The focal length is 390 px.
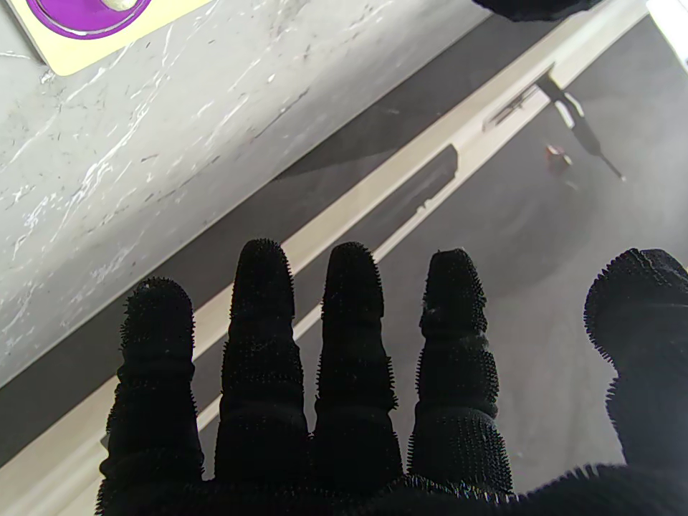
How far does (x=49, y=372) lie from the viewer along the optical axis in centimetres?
37.5

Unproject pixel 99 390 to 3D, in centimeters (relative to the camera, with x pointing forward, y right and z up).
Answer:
(38.5, -24.0, -13.0)

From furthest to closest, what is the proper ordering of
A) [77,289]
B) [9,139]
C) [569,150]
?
[569,150] > [77,289] > [9,139]

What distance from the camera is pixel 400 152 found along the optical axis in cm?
59.2

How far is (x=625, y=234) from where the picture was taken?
2.346 feet

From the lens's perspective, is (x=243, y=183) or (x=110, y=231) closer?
(x=110, y=231)

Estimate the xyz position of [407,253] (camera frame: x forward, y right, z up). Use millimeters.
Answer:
(552, 90, 6)

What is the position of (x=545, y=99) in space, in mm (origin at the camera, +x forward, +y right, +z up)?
(739, 384, 301)

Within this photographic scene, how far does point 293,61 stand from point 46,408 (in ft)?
1.26

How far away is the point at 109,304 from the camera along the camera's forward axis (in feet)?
1.33

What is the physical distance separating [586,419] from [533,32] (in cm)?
72.3

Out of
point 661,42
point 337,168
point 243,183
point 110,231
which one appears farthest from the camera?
point 661,42

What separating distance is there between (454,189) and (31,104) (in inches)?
21.41

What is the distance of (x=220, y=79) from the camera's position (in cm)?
24.3

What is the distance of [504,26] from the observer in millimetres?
750

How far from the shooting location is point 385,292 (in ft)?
1.73

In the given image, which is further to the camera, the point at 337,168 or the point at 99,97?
the point at 337,168

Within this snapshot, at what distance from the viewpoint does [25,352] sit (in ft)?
1.12

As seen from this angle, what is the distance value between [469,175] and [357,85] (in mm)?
254

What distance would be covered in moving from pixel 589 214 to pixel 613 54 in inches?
16.72

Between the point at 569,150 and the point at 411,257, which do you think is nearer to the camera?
the point at 411,257

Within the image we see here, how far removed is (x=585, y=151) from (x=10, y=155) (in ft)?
2.77

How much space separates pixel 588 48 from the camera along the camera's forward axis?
82.3cm
